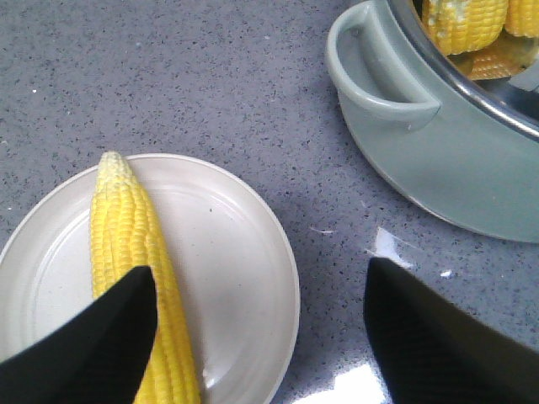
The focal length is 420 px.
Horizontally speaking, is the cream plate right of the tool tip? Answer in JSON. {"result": false}
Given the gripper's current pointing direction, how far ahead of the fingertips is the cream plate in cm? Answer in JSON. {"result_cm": 15.2}
